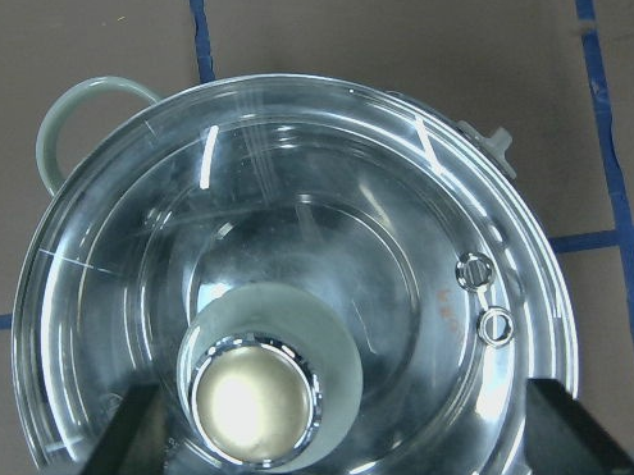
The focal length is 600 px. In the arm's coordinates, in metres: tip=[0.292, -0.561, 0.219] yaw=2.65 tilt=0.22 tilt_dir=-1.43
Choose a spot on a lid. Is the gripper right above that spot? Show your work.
Lid: pixel (331, 188)
Where the gripper would land: (349, 345)
Error right in the picture ≈ -0.013 m
Error up in the picture ≈ 0.063 m
Picture right, in the arm's axes = (cos(yaw), sin(yaw)) = (cos(2.65), sin(2.65)) = (-0.882, 0.472)
Picture up, in the arm's axes = (-sin(yaw), cos(yaw)) = (-0.472, -0.882)
Move = error right × picture right + error up × picture up = -0.013 × (-0.882, 0.472) + 0.063 × (-0.472, -0.882) = (-0.018, -0.062) m
Goal = tip + move = (0.292, -0.561) + (-0.018, -0.062) = (0.274, -0.623) m
Length of the move = √((-0.018)² + (-0.062)²) = 0.065 m
Lined up (within 0.02 m)? 0.065 ≥ 0.02, so no
